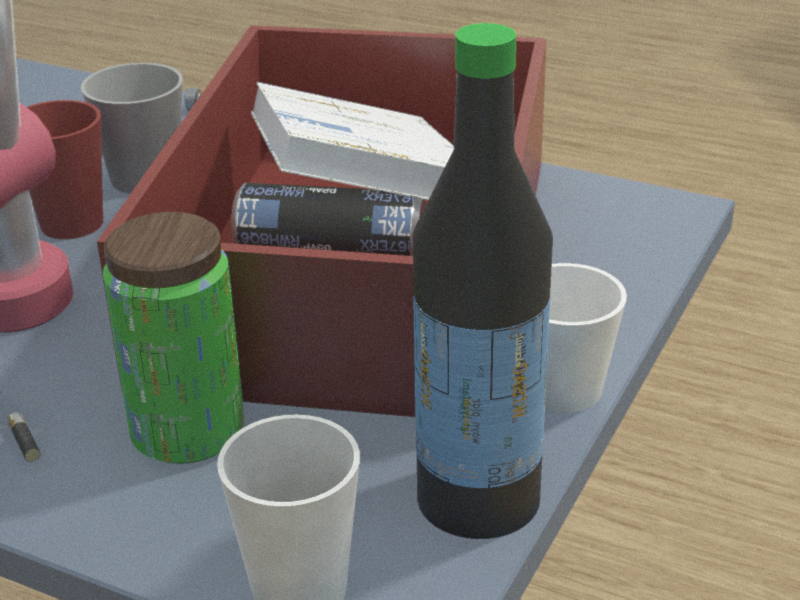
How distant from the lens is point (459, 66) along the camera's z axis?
658mm

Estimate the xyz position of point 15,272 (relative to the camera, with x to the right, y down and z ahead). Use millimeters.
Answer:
(-282, -20, 974)

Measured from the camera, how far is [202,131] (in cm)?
102.5

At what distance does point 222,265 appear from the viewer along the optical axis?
31.65 inches

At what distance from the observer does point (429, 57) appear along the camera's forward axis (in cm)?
114.6

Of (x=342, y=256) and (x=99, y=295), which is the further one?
(x=99, y=295)

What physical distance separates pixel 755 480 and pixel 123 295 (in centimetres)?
139.1

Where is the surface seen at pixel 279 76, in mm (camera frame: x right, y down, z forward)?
(-107, -199, 1179)

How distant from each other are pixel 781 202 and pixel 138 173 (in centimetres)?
181.9

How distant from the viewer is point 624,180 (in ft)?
3.821

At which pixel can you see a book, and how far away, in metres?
[350, 142], 0.914 metres

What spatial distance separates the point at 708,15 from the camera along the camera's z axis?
353.8 cm

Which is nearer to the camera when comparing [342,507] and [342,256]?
[342,507]

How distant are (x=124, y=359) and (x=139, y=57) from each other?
268.6cm

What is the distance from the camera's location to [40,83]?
1.369m

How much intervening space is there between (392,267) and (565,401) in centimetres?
15.4

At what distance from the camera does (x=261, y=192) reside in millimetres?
941

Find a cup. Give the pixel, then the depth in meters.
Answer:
(74,172), 1.060 meters
